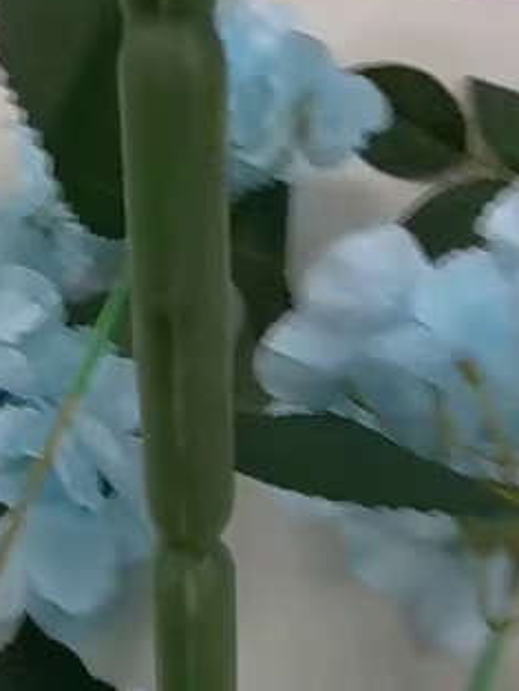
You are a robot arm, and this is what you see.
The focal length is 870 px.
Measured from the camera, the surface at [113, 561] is 11.6 in away.
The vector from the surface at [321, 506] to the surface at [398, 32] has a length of 8.5 in.
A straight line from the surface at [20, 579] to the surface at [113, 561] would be 1.4 in long.
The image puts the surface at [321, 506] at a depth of 12.6 in.
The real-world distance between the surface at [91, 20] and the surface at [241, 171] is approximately 3.3 in.
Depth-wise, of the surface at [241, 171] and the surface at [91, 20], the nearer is the surface at [91, 20].
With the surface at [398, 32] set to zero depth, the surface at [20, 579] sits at -4.9 in.
